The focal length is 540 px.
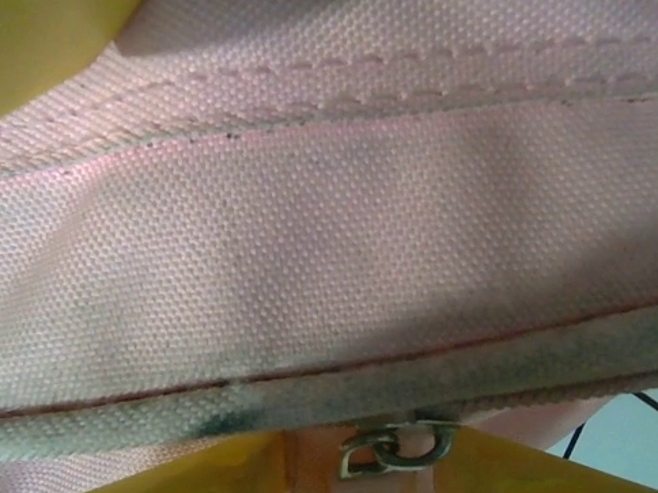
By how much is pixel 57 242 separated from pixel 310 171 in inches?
1.25

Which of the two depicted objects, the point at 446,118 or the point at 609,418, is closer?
the point at 446,118

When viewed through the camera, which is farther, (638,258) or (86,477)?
(86,477)

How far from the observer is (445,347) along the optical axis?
0.060 meters

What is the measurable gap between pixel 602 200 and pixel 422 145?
21mm

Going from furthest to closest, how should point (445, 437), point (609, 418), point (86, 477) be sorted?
point (609, 418) > point (86, 477) > point (445, 437)

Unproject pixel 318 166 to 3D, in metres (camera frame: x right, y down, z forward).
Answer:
(-0.001, -0.009, 0.061)

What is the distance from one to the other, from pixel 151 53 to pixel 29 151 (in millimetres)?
21

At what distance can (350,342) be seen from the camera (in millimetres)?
60

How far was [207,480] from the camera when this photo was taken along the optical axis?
0.237 ft

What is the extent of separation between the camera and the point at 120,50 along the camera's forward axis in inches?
2.43

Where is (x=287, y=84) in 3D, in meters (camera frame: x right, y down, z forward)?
(-0.004, -0.017, 0.058)

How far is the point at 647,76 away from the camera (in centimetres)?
6.0

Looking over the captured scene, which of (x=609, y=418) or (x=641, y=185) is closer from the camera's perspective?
(x=641, y=185)

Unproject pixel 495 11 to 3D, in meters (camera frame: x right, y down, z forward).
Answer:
(0.018, -0.025, 0.057)

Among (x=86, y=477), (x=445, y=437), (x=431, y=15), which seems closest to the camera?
(x=431, y=15)

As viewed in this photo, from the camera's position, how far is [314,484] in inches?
3.44

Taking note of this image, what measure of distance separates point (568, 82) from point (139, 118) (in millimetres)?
49

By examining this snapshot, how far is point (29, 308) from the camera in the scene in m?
0.066

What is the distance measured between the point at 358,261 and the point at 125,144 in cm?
3.1

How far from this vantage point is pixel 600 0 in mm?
57

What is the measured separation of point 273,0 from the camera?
0.185 ft
